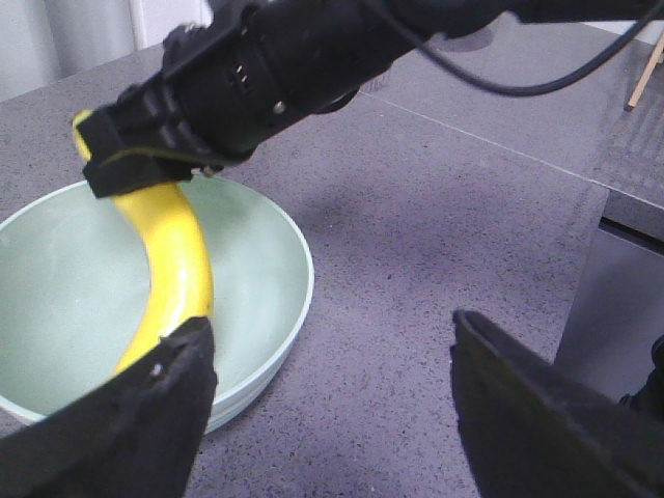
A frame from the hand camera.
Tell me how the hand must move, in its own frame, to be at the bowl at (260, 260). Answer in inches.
left: 1.9in, down: 3.1in and forward: 9.5in

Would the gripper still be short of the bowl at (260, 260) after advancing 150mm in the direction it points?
yes

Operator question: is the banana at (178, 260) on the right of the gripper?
no

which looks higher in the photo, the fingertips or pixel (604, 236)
pixel (604, 236)

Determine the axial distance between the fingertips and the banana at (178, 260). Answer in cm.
around 18.1cm

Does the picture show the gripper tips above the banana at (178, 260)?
no

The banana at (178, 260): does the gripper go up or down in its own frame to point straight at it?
down

